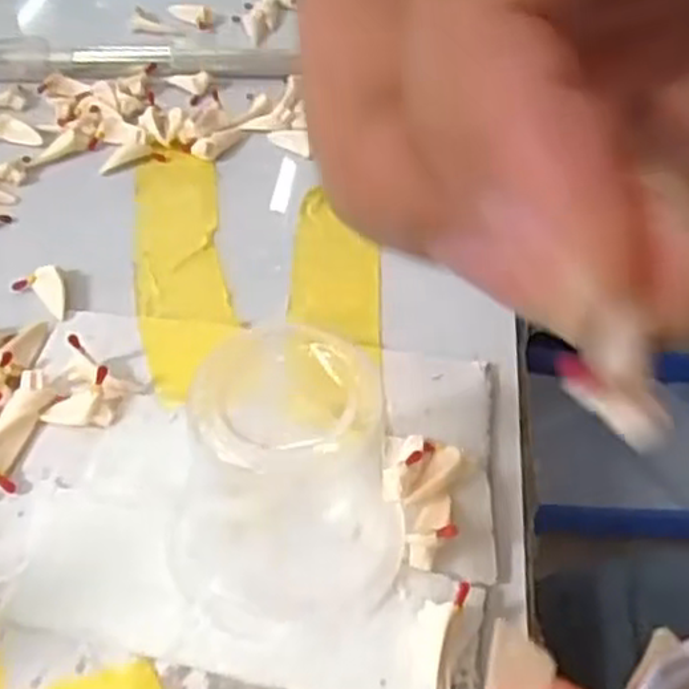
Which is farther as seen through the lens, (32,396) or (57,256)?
(57,256)

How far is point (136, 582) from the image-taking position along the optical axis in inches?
5.76

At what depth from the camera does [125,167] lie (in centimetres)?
22.8

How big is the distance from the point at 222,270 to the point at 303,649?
9.2 centimetres

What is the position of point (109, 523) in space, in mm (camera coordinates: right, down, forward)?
(-39, 29, 153)

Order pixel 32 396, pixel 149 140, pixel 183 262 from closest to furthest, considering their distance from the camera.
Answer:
pixel 32 396 < pixel 183 262 < pixel 149 140

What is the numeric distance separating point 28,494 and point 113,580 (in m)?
0.03

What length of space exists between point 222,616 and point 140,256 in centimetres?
9.3

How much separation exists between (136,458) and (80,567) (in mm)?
21

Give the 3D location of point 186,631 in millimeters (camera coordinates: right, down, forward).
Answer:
(-24, 42, 141)

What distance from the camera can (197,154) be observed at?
23.1cm

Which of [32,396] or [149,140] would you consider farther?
[149,140]

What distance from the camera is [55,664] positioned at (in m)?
0.14

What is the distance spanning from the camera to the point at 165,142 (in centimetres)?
23.4

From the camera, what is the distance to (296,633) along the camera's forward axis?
141 millimetres

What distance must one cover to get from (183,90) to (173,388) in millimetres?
113

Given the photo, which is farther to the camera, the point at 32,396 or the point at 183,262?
the point at 183,262

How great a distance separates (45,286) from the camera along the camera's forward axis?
0.19 metres

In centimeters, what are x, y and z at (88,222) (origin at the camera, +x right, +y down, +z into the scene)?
(-6.2, -3.0, 21.6)

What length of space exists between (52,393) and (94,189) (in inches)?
2.82

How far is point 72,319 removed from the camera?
0.626 feet

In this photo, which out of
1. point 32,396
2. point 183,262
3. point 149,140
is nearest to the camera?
point 32,396

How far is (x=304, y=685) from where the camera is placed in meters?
0.14
